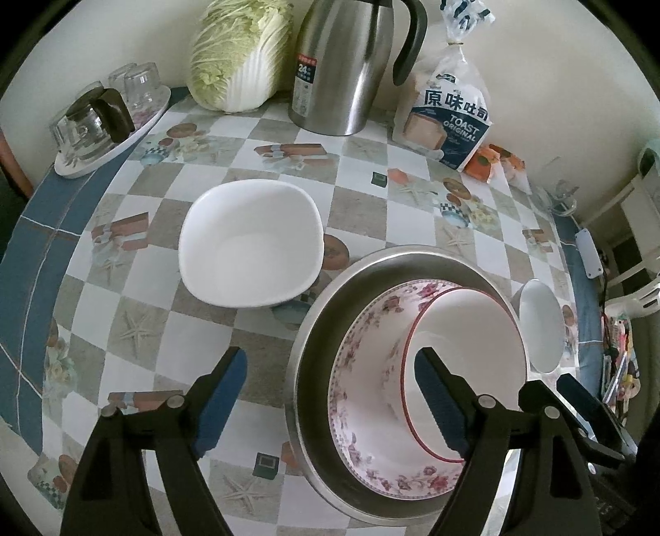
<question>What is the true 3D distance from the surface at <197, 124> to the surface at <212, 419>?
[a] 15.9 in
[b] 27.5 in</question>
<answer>a</answer>
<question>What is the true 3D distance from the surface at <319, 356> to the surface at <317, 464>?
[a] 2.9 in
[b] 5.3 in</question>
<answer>a</answer>
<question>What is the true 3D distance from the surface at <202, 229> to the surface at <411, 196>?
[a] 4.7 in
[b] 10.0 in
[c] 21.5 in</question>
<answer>b</answer>
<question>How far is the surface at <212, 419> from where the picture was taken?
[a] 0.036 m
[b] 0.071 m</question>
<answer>b</answer>
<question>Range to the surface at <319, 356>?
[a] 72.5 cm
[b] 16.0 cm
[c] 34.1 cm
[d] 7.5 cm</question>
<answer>b</answer>
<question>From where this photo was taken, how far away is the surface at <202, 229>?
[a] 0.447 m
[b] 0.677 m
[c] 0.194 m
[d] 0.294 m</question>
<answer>c</answer>
